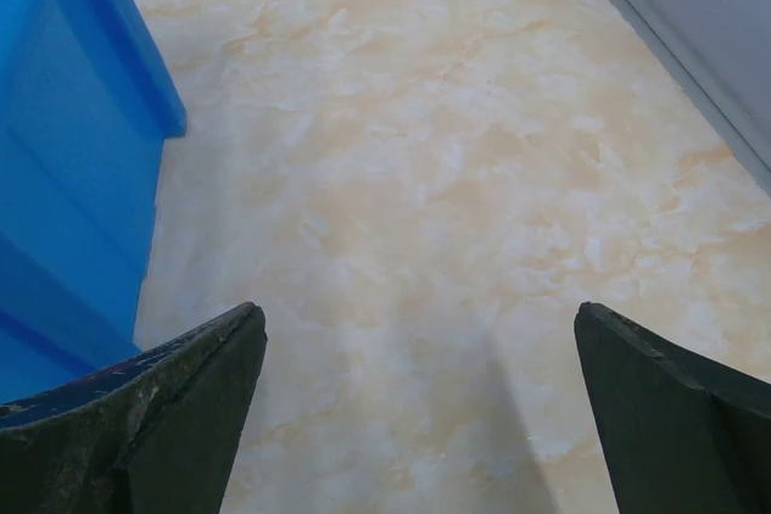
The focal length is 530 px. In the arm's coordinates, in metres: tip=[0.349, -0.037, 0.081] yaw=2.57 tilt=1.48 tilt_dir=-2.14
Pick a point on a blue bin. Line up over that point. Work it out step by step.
Blue bin: pixel (51, 106)
Spot straight below the gripper: (425, 394)
Error right in the image ≈ -0.119 m
Error up in the image ≈ 0.060 m
Image right, in the arm's axes = (cos(yaw), sin(yaw)) = (cos(2.57), sin(2.57)) = (-0.841, 0.541)
Image up, in the arm's axes = (-sin(yaw), cos(yaw)) = (-0.541, -0.841)
Move = error right × image right + error up × image up = -0.119 × (-0.841, 0.541) + 0.060 × (-0.541, -0.841) = (0.068, -0.115) m
Target = tip + move = (0.349, -0.037) + (0.068, -0.115) = (0.417, -0.152) m
Distance to move = √(0.068² + (-0.115)²) = 0.134 m
Lined up before the move (within 0.02 m)? 0.134 ≥ 0.02, so no
